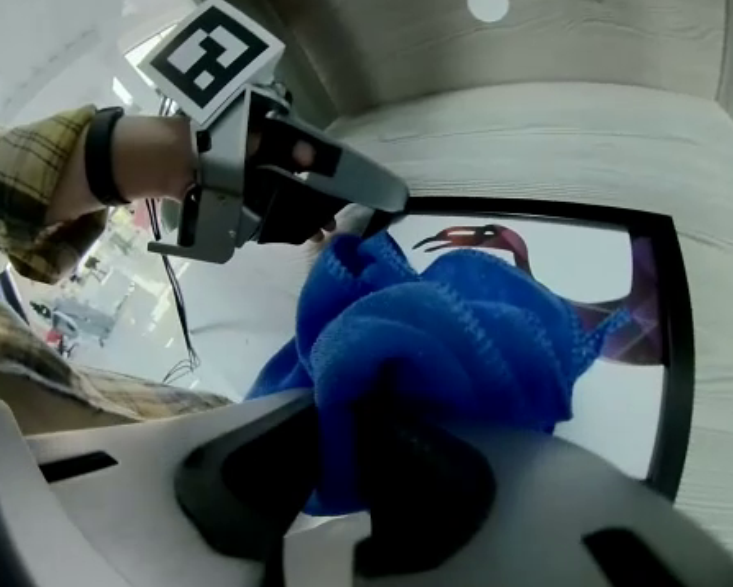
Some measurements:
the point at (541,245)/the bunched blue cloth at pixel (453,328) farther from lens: the point at (541,245)
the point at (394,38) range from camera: 24.6 cm
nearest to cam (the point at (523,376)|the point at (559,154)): the point at (523,376)
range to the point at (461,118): 23.8 cm
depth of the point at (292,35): 27.4 cm
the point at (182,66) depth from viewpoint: 7.5 cm
